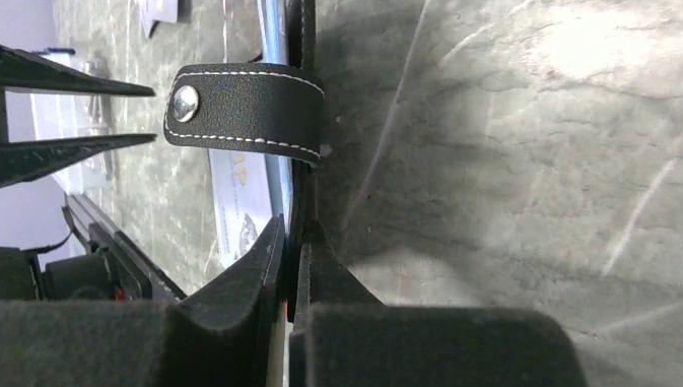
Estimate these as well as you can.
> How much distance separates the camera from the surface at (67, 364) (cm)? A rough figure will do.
Somewhere near 3 centimetres.
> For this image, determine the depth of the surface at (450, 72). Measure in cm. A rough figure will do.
Roughly 13 centimetres.
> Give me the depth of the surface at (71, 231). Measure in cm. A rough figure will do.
65 centimetres from the camera.
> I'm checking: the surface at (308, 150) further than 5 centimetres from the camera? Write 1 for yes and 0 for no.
1
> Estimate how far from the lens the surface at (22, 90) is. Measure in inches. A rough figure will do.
It's roughly 8 inches from the lens.
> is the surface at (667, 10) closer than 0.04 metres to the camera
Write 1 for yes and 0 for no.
0
